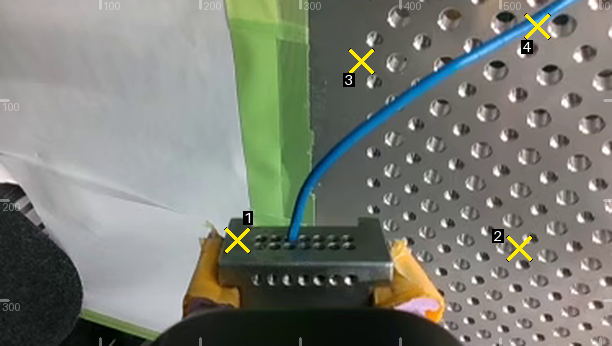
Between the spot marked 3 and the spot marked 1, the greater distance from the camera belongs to the spot marked 3.
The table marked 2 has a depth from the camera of 10.2 inches.
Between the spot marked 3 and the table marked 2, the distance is 5.1 inches.
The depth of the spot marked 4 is 7.5 inches.
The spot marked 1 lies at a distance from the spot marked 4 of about 5.6 inches.
